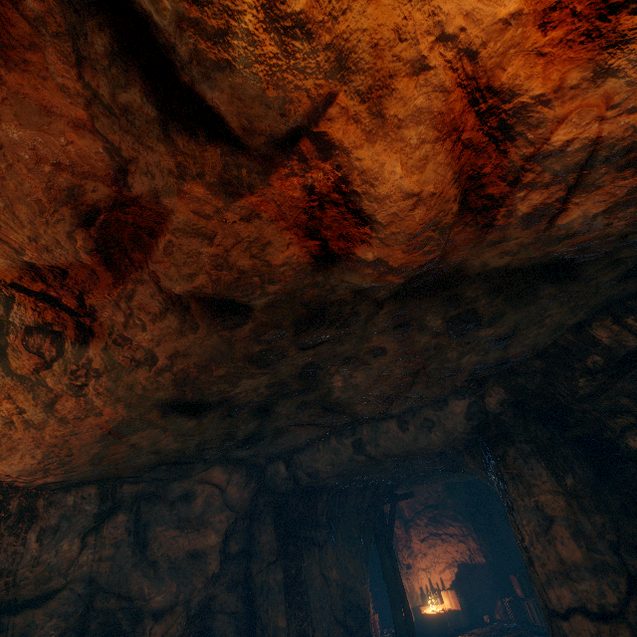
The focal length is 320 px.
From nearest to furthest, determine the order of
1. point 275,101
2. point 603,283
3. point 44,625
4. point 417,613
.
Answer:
1. point 275,101
2. point 603,283
3. point 44,625
4. point 417,613

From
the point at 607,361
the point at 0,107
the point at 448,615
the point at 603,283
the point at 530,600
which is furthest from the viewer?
the point at 448,615

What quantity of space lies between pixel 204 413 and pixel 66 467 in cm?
191

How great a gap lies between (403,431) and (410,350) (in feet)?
10.3

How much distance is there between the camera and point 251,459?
7957mm

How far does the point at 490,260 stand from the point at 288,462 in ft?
23.2

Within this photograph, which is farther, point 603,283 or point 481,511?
point 481,511

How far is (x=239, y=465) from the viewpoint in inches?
307

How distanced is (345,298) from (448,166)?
1.57 metres

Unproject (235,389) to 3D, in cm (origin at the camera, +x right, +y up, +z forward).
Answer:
(-113, -97, 435)

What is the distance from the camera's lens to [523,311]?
173 inches

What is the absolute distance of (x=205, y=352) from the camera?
3400mm

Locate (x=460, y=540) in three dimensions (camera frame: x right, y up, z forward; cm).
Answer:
(597, -937, 1341)

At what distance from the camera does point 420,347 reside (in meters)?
4.85

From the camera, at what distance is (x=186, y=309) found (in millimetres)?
2953

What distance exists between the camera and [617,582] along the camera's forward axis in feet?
15.0

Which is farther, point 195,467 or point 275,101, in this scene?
point 195,467

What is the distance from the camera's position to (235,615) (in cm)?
735

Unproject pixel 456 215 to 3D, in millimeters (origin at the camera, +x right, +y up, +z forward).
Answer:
(1029, 769, 2377)

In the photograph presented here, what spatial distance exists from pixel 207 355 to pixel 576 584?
6.23m

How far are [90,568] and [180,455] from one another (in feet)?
10.0

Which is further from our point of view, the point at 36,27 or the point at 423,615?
the point at 423,615

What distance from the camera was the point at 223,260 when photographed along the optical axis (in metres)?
2.27
